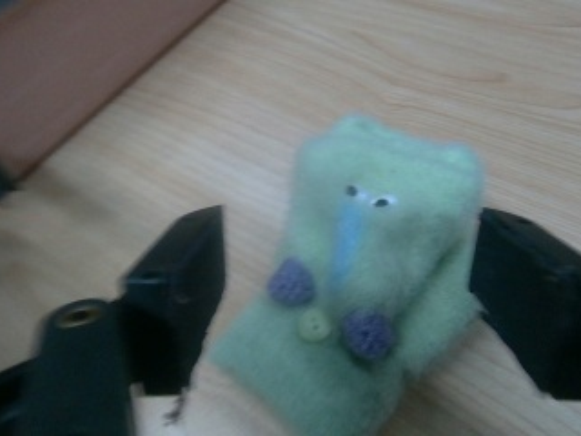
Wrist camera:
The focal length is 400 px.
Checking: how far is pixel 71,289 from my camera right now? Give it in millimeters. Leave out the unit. 189
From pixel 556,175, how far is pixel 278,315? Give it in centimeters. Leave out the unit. 14.5
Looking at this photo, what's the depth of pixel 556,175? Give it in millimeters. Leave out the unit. 180
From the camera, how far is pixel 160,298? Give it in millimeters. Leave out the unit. 68
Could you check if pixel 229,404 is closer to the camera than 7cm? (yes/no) No
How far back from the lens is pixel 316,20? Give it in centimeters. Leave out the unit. 26.4
